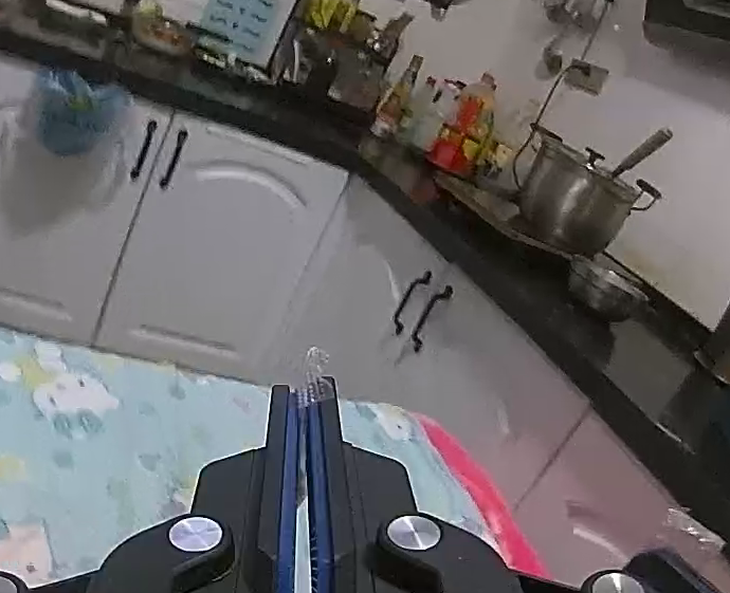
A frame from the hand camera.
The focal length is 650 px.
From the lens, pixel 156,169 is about 123 centimetres away.
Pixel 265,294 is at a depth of 147 centimetres.
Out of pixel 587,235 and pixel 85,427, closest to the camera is pixel 85,427.
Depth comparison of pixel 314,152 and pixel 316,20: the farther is pixel 316,20.
